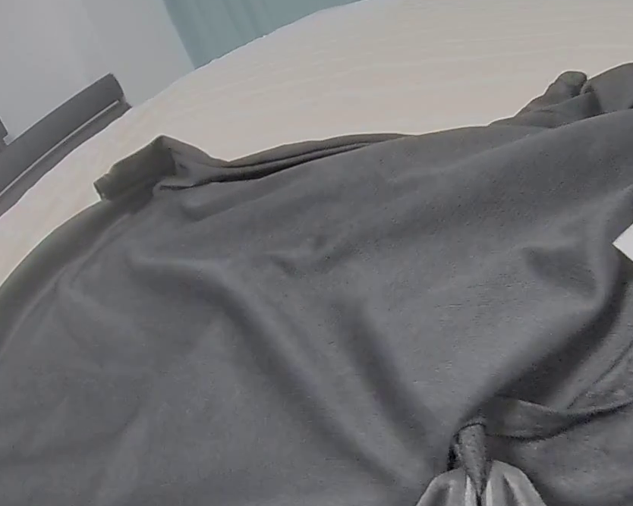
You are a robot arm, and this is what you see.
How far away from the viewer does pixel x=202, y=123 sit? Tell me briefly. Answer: Pixel x=202, y=123 lies at roughly 52.5 cm from the camera.
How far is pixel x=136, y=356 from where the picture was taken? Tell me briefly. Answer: From the viewpoint of this photo, pixel x=136, y=356 is 20.2 cm away.
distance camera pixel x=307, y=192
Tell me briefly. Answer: From where the picture was taken, pixel x=307, y=192 is about 20.4 cm away.
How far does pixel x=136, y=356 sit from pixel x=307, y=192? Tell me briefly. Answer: The straight-line distance between pixel x=307, y=192 and pixel x=136, y=356 is 11.9 cm.
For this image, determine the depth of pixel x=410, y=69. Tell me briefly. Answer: The estimated depth of pixel x=410, y=69 from the camera is 37.8 cm.
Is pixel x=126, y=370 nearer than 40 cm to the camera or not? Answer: Yes.
